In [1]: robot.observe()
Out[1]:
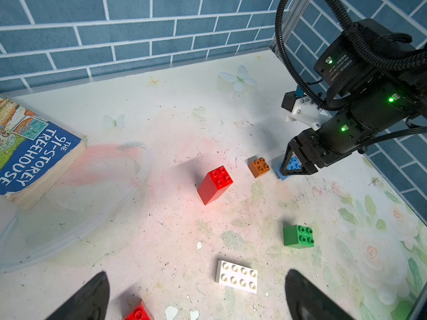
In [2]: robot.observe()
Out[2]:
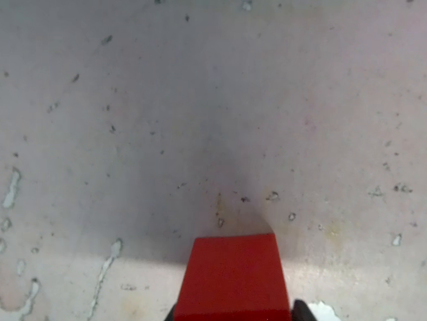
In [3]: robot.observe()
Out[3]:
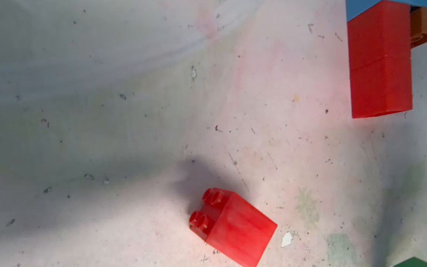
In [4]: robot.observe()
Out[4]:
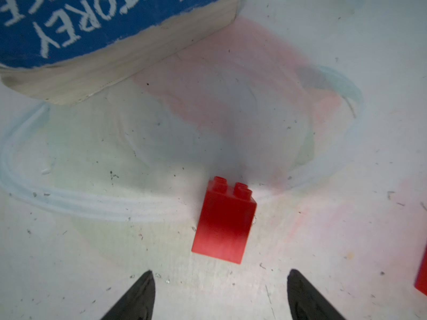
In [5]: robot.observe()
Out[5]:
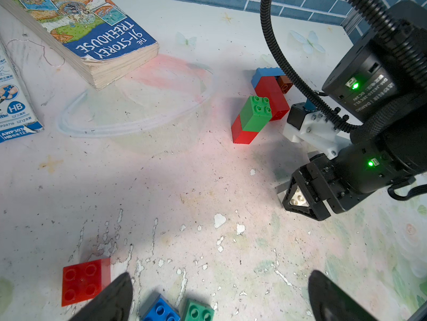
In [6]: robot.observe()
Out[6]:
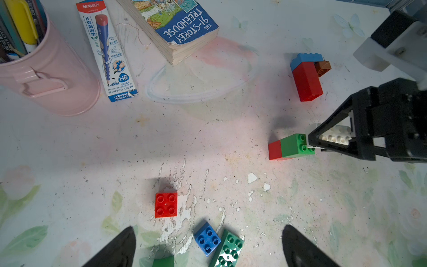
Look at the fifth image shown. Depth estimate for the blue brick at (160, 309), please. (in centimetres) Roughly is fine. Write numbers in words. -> nineteen centimetres
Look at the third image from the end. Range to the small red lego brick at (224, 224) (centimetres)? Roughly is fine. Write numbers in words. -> eleven centimetres
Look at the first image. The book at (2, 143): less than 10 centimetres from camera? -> no
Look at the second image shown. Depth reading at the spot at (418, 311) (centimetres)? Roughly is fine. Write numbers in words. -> eleven centimetres
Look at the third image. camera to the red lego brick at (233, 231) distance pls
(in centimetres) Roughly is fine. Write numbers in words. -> thirteen centimetres
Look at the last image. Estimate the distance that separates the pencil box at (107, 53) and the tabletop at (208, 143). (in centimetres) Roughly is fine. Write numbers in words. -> twenty-four centimetres
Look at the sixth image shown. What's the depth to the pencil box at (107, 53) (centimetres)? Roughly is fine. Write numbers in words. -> twenty-seven centimetres
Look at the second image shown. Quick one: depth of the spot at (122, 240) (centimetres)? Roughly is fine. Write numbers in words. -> eleven centimetres
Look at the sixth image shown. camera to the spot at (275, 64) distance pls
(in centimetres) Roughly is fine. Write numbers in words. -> thirty-six centimetres
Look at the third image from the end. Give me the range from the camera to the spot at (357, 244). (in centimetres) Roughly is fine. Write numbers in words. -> fourteen centimetres
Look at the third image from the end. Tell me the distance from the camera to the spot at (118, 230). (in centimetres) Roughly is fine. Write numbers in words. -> fourteen centimetres
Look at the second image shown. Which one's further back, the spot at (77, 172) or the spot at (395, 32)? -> the spot at (77, 172)
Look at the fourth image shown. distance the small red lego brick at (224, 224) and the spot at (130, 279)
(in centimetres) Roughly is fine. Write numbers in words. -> ten centimetres
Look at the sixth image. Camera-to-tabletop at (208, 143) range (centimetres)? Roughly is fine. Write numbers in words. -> twenty-nine centimetres
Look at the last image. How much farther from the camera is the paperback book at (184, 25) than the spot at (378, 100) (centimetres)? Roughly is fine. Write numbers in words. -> fourteen centimetres
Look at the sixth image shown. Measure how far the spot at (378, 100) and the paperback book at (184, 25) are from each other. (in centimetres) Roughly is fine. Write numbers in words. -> thirty-two centimetres
